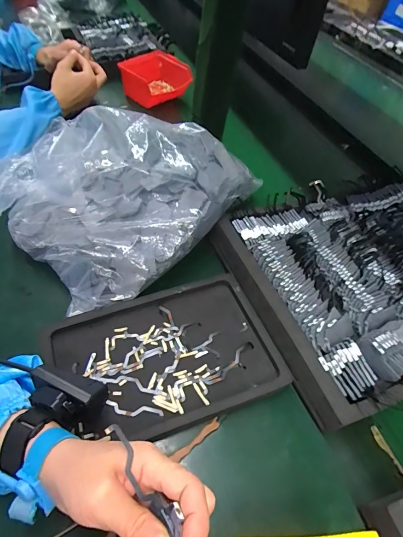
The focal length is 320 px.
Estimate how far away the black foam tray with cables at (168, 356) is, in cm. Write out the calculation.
Endpoints: (84, 433), (279, 353)
Real size ~ 24.5 cm
Size in pixels = sqrt((279 - 84)**2 + (433 - 353)**2) = 211 px
Distance = focal length * real size / size in pixels = 320 * 24.5 / 211 = 37.2 cm
